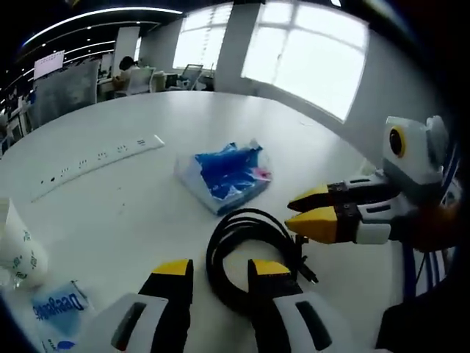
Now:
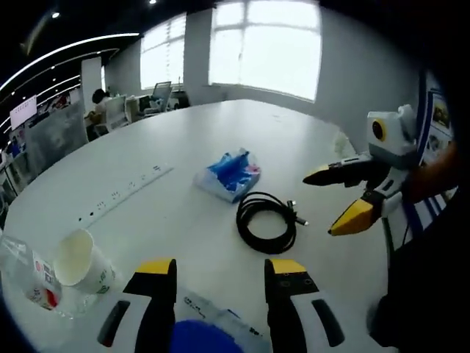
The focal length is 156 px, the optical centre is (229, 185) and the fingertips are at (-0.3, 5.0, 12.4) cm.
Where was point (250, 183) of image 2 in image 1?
[251, 191]
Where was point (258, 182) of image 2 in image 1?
[265, 192]
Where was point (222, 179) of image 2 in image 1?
[208, 177]
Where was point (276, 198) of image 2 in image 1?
[281, 224]
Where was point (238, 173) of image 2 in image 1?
[240, 173]
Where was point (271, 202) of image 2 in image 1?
[272, 229]
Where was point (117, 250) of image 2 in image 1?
[53, 234]
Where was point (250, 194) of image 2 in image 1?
[244, 211]
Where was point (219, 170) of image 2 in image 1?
[208, 162]
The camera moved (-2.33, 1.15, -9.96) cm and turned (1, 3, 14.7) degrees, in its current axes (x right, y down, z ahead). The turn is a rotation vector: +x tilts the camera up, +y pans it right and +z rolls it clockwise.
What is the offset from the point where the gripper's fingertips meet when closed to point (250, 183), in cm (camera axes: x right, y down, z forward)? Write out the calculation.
Same point in image 1: (251, 191)
Lens distortion: small
With the camera's turn undone = (251, 191) rotated by (-1, -3, -14.7) degrees = (244, 189)
Disparity in x = 244 - 250 = -6 px, too small to triangulate
Depth ≈ 30.8 cm
Right of the camera = (x - centre x) × depth / focal length = (250 - 229) × 30.8 / 156 = 4.1 cm
Down from the camera = (y - centre y) × depth / focal length = (183 - 185) × 30.8 / 156 = -0.4 cm
From the fingertips = (right, down, depth) - fingertips = (4.1, -0.4, 30.8) - (-0.3, 5.0, 12.4) = (4.4, -5.4, 18.4) cm
Would the fingertips close on that exact spot? no
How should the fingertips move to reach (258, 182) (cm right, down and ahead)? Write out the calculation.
Same point in image 1: (265, 192)
Lens distortion: small
With the camera's turn undone = (265, 192) rotated by (-1, -3, -14.7) degrees = (258, 186)
Disparity in y = 186 - 182 = 4 px, too small to triangulate
Depth ≈ 33.0 cm
Right of the camera ≈ 6.4 cm
Down from the camera ≈ -0.8 cm
From the fingertips = (right, down, depth) - fingertips = (6.4, -0.8, 33.0) - (-0.3, 5.0, 12.4) = (6.7, -5.8, 20.6) cm
Would the fingertips close on that exact spot? no
